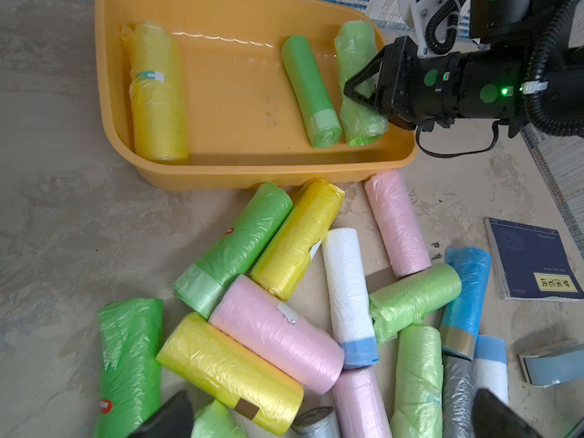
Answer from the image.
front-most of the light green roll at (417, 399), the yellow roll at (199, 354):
yellow roll
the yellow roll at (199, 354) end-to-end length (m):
0.13
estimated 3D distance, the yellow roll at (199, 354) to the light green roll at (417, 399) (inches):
9
